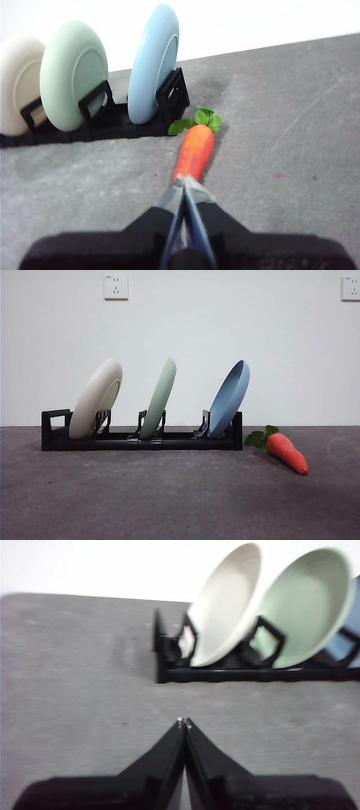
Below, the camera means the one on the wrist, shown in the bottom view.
- Sideways adjustment for the green plate near (307,602)? Answer in a sentence.
- To be in line with the green plate near (307,602), the fingertips should slide 20.1 centimetres right.
- Find the depth of the green plate near (307,602). Answer in a sentence.
- Along the camera's viewing axis, the green plate near (307,602) is 42.1 centimetres out.
- up or down in the cam view to aim at the cream-white plate near (225,602)
Answer in a sentence.
- Seen from the hand camera, aiming at the cream-white plate near (225,602) calls for a shift up.
- Please estimate the fingertips' distance from the plate rack near (225,674). Answer in a sentence.
- The separation between the fingertips and the plate rack near (225,674) measures 27.6 centimetres.
- How far does the hand have to reach forward to get level with the cream-white plate near (225,602)? Answer in a sentence.
- Measured along the approach axis, the fingertips are short of the cream-white plate near (225,602) by 31.4 centimetres.
- Could you tell me how far to the left or right the cream-white plate near (225,602) is from the fingers? Answer in a sentence.
- With respect to the gripper tips, the lateral displacement of the cream-white plate near (225,602) is 6.7 centimetres right.
- In the hand cam, gripper up or down to aim squarely at the green plate near (307,602)? Answer in a sentence.
- In my own camera frame, to point at the green plate near (307,602) I have to go up.
